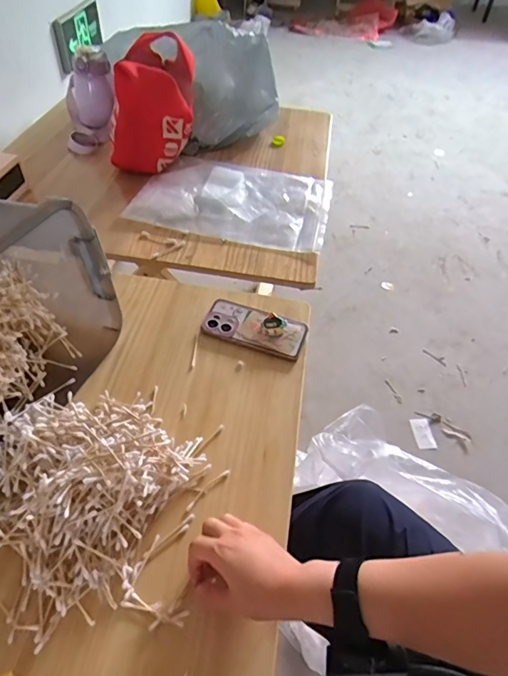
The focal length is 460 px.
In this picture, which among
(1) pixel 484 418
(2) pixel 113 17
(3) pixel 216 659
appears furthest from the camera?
(2) pixel 113 17

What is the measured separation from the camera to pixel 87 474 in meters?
0.512

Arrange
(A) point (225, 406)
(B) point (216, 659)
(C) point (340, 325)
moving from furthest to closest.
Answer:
(C) point (340, 325) > (A) point (225, 406) > (B) point (216, 659)

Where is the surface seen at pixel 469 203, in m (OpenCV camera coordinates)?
(1.117, -0.702, 2.368)

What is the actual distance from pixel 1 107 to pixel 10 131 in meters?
0.058

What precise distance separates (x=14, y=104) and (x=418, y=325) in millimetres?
1417

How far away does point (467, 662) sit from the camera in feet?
1.147

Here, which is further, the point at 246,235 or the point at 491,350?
the point at 491,350

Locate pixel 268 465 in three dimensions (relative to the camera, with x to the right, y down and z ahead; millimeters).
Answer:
(20, 167, 607)

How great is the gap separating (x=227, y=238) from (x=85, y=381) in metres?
0.420

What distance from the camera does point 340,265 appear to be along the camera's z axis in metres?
1.824

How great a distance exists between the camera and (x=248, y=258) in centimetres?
89.5

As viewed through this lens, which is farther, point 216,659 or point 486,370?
point 486,370

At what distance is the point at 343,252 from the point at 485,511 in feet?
4.114

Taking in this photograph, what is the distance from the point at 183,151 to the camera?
1.110 m

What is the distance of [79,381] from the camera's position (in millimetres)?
658

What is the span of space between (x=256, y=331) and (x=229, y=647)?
42.4cm

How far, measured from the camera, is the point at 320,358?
4.577 feet

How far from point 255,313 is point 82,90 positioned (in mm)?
844

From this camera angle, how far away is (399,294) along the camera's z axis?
1743 millimetres

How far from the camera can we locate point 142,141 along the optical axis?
1014 mm

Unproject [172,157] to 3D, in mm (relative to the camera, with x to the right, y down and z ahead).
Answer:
(-195, -430, 1084)

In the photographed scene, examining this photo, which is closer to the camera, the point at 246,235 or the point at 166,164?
the point at 246,235
